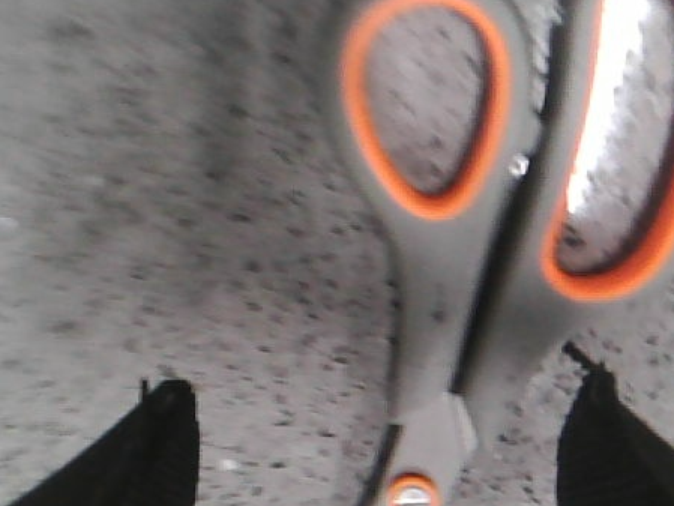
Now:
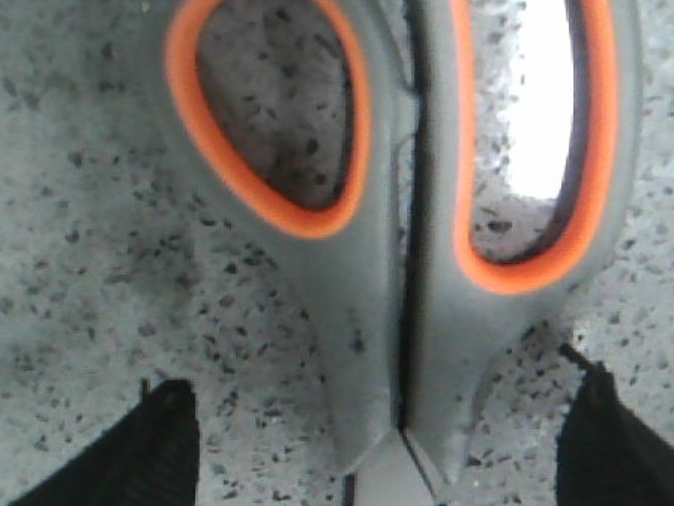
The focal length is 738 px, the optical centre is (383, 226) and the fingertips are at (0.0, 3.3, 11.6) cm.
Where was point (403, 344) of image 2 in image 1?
[473, 323]
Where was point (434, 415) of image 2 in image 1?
[485, 388]
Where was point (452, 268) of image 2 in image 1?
[534, 268]
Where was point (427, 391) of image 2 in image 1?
[485, 366]
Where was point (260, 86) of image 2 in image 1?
[408, 86]
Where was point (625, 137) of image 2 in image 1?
out of view
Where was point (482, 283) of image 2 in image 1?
[554, 286]
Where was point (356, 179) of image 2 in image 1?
[474, 178]
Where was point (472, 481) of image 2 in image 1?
[493, 453]
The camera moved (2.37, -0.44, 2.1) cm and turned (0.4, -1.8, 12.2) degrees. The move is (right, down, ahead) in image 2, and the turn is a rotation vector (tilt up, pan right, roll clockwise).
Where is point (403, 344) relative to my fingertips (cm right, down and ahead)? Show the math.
In image 1: (473, 323)
Lens distortion: small
Without the rotation = (473, 323) rotated by (-0.4, 1.8, -12.2) degrees = (516, 305)
Disparity in x = 516 - 403 = 113 px
Pixels from centre = 516 - 383 = 133 px
Depth = (focal length * move right - pixels from centre * move ahead) / disparity = (738 * 2.37 - 133 * 2.1) / 113 = (1749.06 - 279.3) / 113 = 1469.76 / 113 = 13.0 cm
Right of the camera = (x - centre x) * depth / focal length = (403 - 383) * 13.0 / 738 = 0.4 cm
Down from the camera = (y - centre y) * depth / focal length = (344 - 226) * 13.0 / 738 = 2.1 cm
From the fingertips = (right, down, depth) - fingertips = (0.4, 2.1, 13.0) - (0.0, 3.3, 11.6) = (0.4, -1.2, 1.4) cm
Between the fingers? no
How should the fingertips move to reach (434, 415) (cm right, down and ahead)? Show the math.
In image 1: (485, 388)
Lens distortion: small
Without the rotation = (485, 388) rotated by (-0.4, 1.8, -12.2) degrees = (542, 366)
Disparity in x = 542 - 434 = 108 px
Pixels from centre = 542 - 383 = 159 px
Depth = (focal length * move right - pixels from centre * move ahead) / disparity = (738 * 2.37 - 159 * 2.1) / 108 = (1749.06 - 333.9) / 108 = 1415.16 / 108 = 13.1 cm
Right of the camera = (x - centre x) * depth / focal length = (434 - 383) * 13.1 / 738 = 0.9 cm
Down from the camera = (y - centre y) * depth / focal length = (415 - 226) * 13.1 / 738 = 3.4 cm
From the fingertips = (right, down, depth) - fingertips = (0.9, 3.4, 13.1) - (0.0, 3.3, 11.6) = (0.9, 0.1, 1.5) cm
Between the fingers? maybe
